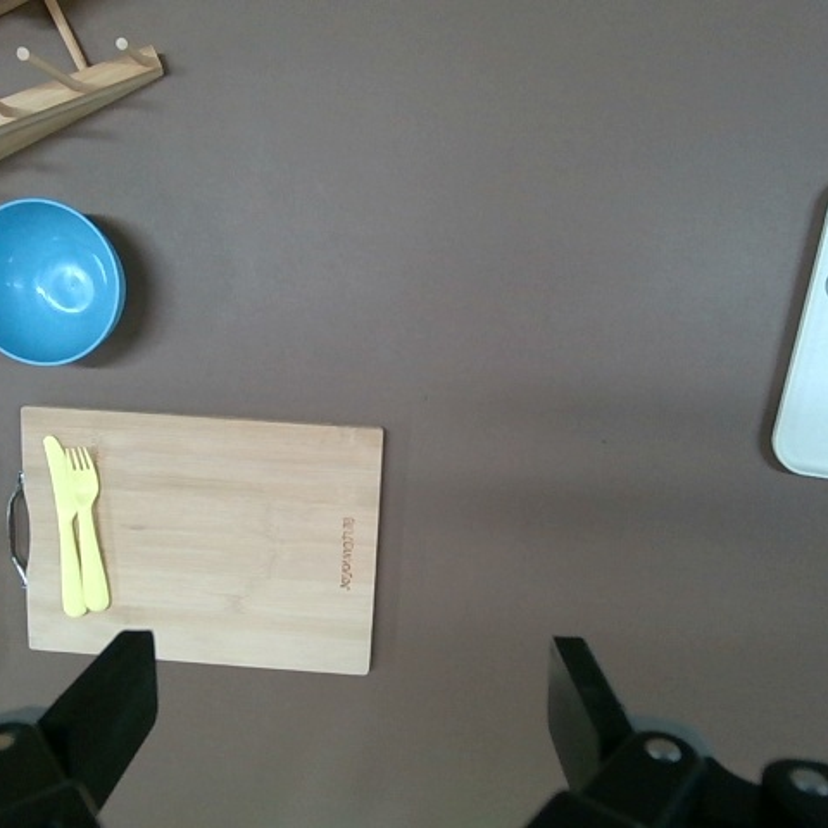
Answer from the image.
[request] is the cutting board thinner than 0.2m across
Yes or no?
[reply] no
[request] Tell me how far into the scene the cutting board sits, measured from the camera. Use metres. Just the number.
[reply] 0.612
